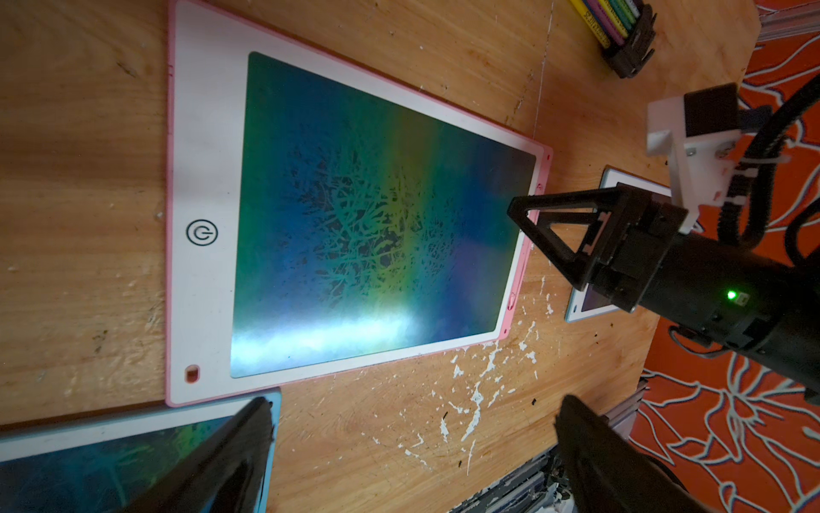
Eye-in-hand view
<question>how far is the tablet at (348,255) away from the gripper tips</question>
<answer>Roughly 116 mm</answer>
